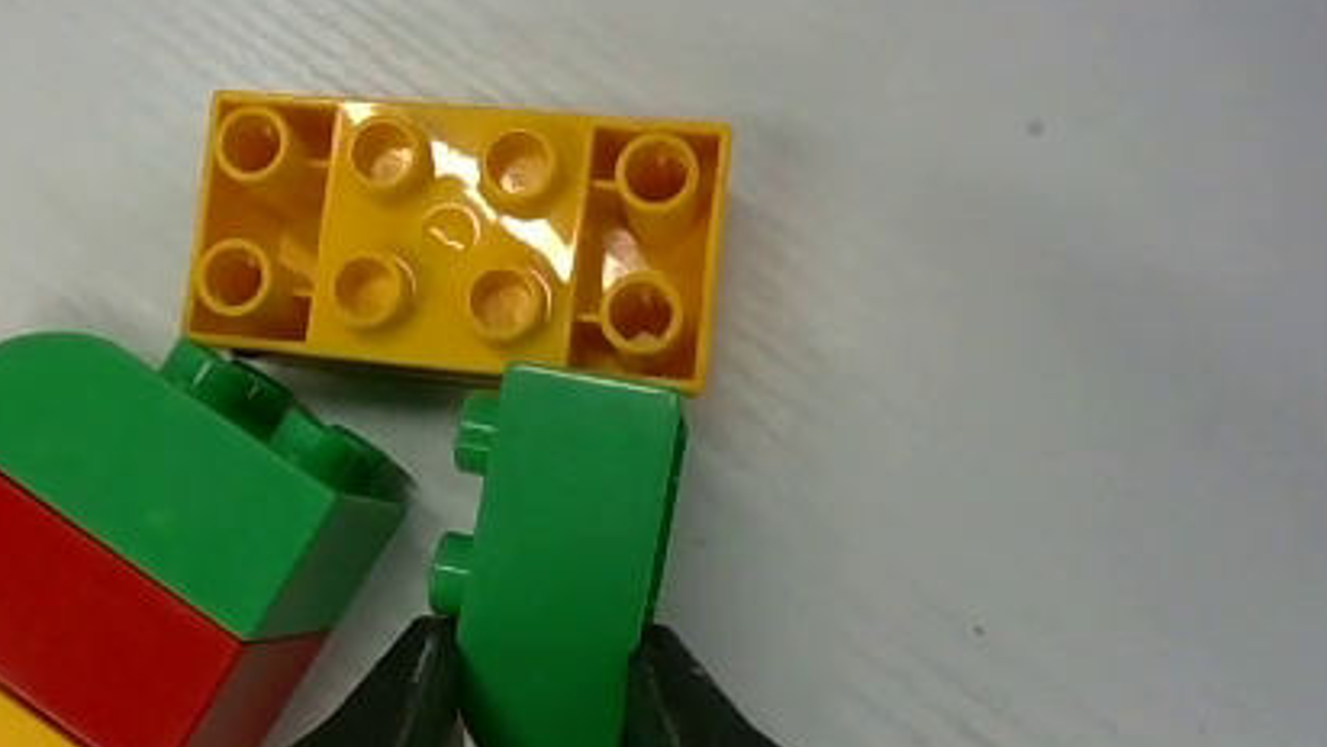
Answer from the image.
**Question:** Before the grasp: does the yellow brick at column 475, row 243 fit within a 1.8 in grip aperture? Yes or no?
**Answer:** yes

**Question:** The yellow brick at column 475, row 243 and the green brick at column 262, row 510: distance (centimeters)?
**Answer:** The distance from the yellow brick at column 475, row 243 to the green brick at column 262, row 510 is 3.9 cm.

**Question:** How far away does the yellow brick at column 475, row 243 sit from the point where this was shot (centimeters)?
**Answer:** Looking through the camera, the yellow brick at column 475, row 243 is about 14.5 cm away.

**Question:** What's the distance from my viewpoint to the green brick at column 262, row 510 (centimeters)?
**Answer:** In this image, the depth of the green brick at column 262, row 510 is roughly 13.5 cm.

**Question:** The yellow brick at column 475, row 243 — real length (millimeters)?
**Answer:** Judging from the image, the yellow brick at column 475, row 243 is about 61 mm long.

